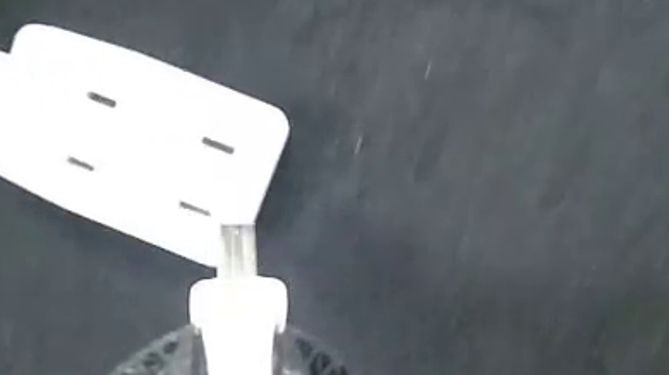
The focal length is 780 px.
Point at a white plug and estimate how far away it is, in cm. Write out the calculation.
Position in the image: (139, 144)
Edges: (86, 216), (149, 58)
Size in pixels = √((149 − 86)² + (216 − 58)²) = 170 px
Physical size ≈ 3.3 cm
Depth = focal length × physical size / size in pixels = 780 × 3.3 / 170 = 15.1 cm
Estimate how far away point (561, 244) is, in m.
0.159
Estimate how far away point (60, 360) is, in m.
0.165
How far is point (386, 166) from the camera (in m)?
0.156
